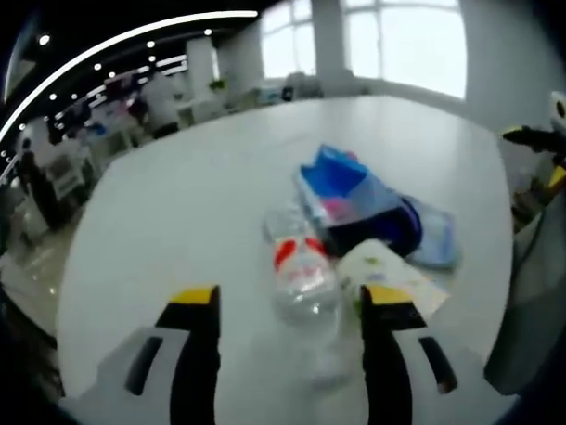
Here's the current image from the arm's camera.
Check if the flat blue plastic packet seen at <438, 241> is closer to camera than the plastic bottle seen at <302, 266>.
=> no
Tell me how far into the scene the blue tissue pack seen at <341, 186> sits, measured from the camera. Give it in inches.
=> about 8.5 inches
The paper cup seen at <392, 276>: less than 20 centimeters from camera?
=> yes
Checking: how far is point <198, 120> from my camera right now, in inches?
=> about 101.2 inches
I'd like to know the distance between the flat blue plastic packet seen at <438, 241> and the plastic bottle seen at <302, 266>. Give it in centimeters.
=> about 18.2 centimeters
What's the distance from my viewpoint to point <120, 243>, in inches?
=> about 10.0 inches
